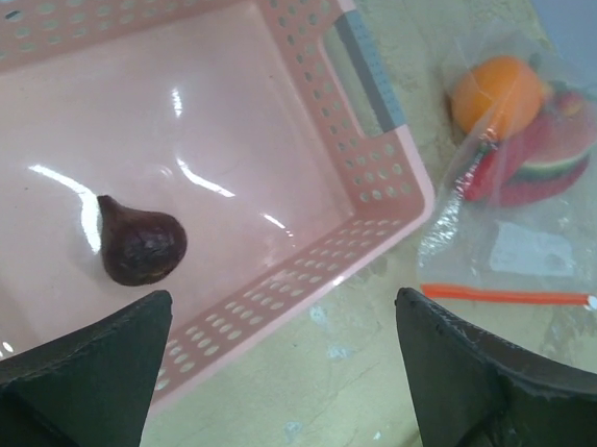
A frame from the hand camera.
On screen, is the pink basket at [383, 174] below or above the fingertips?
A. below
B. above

B

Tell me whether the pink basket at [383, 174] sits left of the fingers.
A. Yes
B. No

B

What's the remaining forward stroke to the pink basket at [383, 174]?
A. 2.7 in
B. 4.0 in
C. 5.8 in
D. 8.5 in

C

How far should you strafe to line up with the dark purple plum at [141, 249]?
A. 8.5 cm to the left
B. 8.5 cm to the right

A

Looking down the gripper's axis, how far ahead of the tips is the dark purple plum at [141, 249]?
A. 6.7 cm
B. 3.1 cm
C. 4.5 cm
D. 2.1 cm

A

